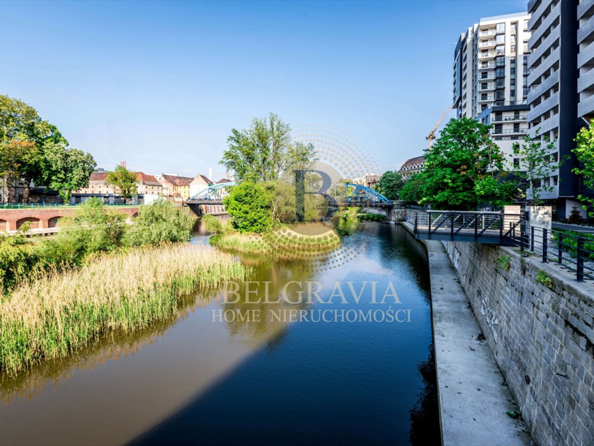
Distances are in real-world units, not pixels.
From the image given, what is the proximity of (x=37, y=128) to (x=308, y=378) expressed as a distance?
50095 millimetres

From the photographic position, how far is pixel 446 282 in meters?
20.7

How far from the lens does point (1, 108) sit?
3964 centimetres

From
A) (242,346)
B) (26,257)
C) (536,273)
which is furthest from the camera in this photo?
(26,257)

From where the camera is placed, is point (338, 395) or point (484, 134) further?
point (484, 134)

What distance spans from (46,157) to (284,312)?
42.9 m

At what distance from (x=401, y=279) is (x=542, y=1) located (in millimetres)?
36563

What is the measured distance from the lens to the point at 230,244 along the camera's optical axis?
3724cm

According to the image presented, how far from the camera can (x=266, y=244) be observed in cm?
3726

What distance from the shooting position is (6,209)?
1469 inches

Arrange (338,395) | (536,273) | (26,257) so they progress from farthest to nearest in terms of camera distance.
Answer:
(26,257), (338,395), (536,273)

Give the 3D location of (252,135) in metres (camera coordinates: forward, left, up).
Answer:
(48.24, 6.09, 12.11)

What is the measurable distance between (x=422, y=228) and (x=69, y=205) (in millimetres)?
47678

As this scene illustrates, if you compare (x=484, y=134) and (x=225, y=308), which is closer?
(x=225, y=308)

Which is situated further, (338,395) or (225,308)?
(225,308)

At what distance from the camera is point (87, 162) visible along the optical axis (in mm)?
50565

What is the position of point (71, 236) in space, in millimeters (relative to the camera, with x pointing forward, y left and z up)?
(22534, 14290, -868)

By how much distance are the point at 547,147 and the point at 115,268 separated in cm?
2355

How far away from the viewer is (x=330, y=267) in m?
27.5

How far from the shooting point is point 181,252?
24.1 m

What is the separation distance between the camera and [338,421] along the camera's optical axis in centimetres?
951

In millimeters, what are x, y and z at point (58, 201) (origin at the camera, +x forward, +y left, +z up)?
(63034, 42071, 3743)

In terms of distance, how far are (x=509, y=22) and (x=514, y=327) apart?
243ft
